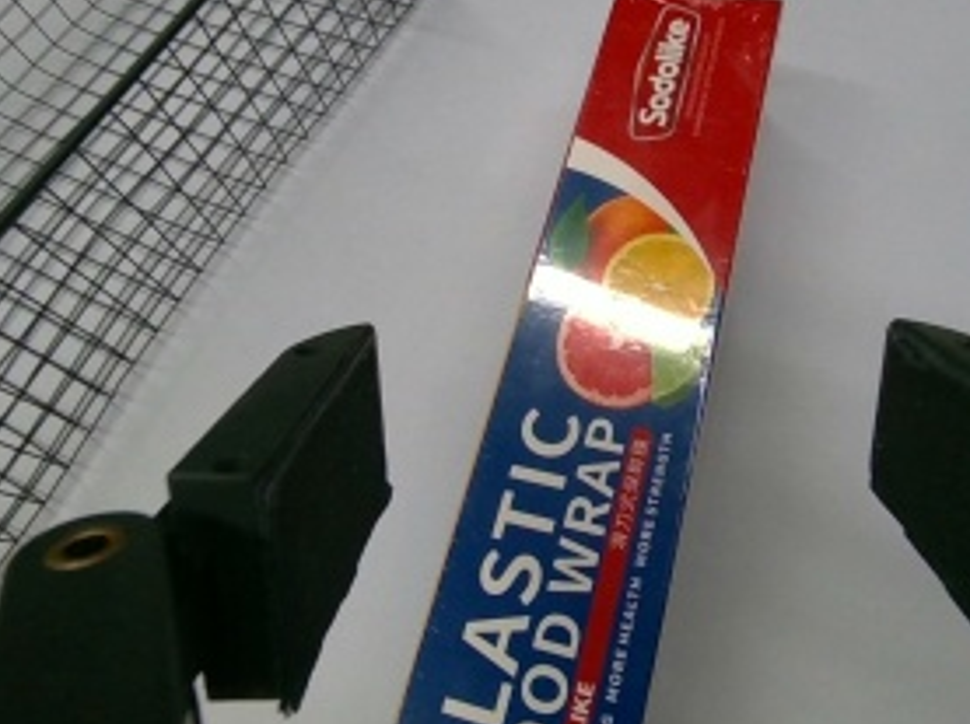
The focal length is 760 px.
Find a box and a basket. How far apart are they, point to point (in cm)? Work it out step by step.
Box: pixel (534, 666), depth ≈ 16.1 cm
Basket: pixel (96, 54), depth ≈ 33.7 cm
Difference across the image ≈ 28.0 cm
Depth difference = 33.7 − 16.1 = 17.6 cm
Straight-line distance = √(difference across the image² + depth difference²) = √(28.0² + 17.6²) = 33.1 cm
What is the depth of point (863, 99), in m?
0.279
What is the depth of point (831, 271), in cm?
25.2
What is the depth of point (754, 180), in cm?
27.0
